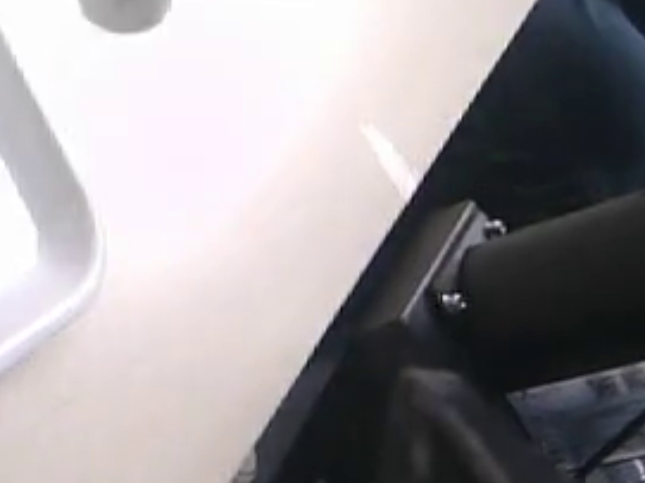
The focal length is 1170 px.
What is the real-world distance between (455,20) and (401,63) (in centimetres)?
9.8

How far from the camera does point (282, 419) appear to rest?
43.1cm

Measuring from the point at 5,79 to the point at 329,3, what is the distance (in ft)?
0.813

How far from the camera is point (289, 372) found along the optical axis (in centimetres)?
42.9

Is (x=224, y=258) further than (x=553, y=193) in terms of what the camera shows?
No

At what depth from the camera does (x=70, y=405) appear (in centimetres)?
33.2

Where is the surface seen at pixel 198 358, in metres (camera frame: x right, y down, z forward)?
(-0.041, 0.038, 0.389)

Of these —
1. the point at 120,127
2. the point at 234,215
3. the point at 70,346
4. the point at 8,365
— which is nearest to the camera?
the point at 8,365

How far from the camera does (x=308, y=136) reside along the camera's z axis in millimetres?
499

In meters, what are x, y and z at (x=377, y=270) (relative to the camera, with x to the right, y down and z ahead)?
(0.023, 0.012, 0.508)

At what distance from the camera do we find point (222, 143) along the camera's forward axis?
0.442 meters

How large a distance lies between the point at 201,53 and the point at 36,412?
0.589ft

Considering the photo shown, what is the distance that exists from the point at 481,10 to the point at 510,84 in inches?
9.58

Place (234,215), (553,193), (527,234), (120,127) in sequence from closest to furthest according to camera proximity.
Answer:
(120,127)
(234,215)
(527,234)
(553,193)

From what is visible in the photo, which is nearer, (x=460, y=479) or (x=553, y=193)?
(x=460, y=479)

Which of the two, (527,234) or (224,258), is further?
(527,234)

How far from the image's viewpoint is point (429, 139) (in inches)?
23.52

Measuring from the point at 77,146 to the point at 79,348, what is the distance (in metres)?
0.069

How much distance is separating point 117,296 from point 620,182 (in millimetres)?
695

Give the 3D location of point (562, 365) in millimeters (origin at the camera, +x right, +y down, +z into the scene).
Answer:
(90, 46, 473)

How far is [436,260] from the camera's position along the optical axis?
500mm

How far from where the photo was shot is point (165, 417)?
1.200 ft

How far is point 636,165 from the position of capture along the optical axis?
98.1 cm
